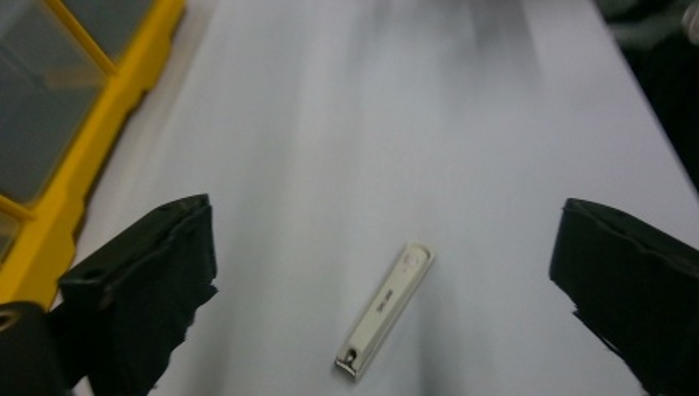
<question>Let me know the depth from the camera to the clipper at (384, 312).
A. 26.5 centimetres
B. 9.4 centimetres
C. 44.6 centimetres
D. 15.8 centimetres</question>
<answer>D. 15.8 centimetres</answer>
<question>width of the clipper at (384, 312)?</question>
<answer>1.6 centimetres</answer>
